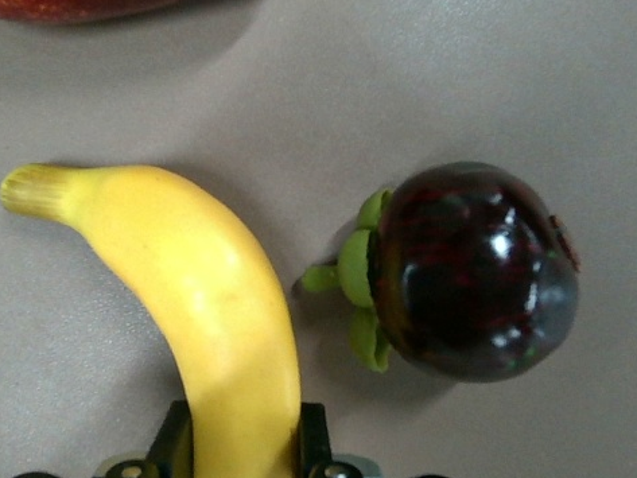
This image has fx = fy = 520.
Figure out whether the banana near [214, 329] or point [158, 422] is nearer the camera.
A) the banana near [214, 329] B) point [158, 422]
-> A
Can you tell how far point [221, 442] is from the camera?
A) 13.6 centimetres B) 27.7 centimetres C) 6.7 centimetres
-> A
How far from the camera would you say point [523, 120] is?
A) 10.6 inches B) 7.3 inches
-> B
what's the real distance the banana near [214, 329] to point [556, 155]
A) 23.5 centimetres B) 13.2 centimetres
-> B
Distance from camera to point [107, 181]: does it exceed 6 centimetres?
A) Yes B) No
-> A
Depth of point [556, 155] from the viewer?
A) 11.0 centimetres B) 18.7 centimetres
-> B
